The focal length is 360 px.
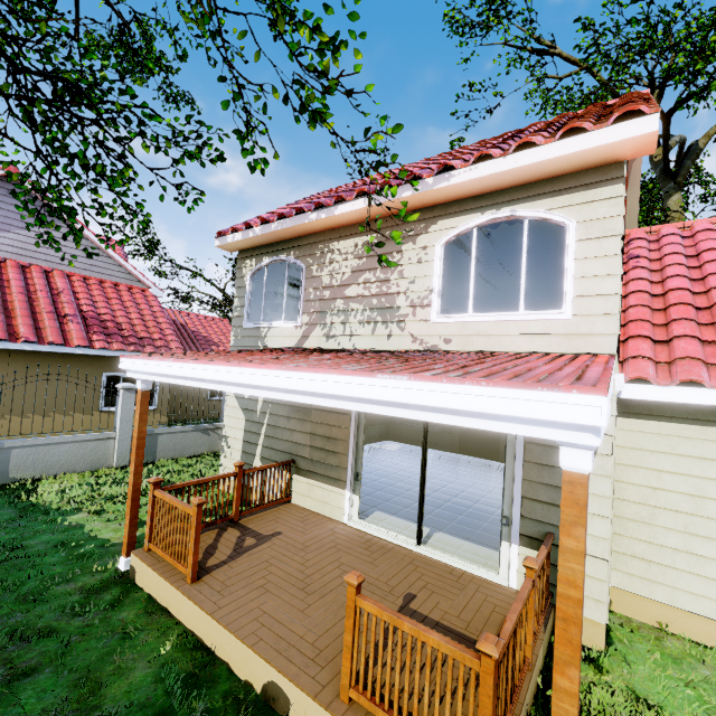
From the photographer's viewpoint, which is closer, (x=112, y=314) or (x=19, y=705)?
(x=19, y=705)

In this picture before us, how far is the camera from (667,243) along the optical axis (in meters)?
6.80

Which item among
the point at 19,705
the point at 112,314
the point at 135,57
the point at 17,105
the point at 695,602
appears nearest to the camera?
the point at 19,705

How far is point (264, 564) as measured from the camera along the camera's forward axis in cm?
506

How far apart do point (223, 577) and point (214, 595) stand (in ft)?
1.22

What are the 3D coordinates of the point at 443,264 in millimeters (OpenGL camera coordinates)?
(1416, 1545, -5922)

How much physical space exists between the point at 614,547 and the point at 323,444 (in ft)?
16.0

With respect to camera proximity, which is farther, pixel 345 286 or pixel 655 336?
pixel 345 286

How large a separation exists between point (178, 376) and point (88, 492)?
19.7ft

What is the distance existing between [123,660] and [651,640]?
6.23m

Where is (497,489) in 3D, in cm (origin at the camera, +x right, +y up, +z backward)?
(365, -344, -938)

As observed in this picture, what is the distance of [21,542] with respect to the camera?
19.3ft

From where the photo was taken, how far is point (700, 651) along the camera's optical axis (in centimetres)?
445

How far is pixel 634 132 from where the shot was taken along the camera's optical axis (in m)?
4.09

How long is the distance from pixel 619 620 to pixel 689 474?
7.30 feet

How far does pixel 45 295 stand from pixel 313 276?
11405 mm

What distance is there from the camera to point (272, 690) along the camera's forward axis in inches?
132

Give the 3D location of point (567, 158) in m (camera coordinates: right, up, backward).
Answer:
(2.68, 2.55, -4.57)

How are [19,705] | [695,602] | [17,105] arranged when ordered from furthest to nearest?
[17,105], [695,602], [19,705]

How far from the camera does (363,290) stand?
679 cm

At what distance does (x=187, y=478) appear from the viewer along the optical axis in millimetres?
9422

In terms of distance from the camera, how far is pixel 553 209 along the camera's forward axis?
497 cm

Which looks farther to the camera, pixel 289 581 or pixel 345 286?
pixel 345 286
